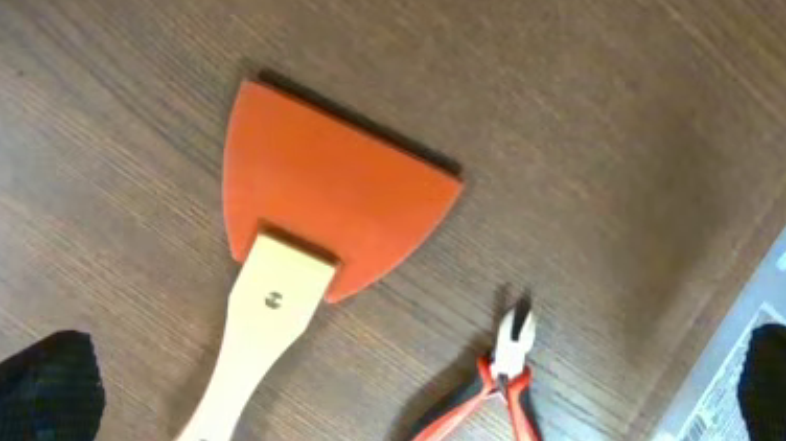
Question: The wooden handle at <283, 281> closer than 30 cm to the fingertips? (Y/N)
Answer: Y.

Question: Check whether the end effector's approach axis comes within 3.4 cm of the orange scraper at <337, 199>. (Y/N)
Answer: N.

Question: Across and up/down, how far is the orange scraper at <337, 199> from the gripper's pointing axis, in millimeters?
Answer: Left by 36 mm; down by 77 mm.

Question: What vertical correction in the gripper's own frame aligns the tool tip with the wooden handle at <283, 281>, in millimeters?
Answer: Down by 106 mm.

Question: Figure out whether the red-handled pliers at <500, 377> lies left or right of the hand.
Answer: Right.

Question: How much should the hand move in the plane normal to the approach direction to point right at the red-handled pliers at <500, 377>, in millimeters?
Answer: Right by 33 mm; down by 157 mm.

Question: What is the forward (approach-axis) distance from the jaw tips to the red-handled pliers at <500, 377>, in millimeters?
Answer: 146 mm.

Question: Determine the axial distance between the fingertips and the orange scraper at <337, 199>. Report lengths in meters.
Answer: 0.164 m.

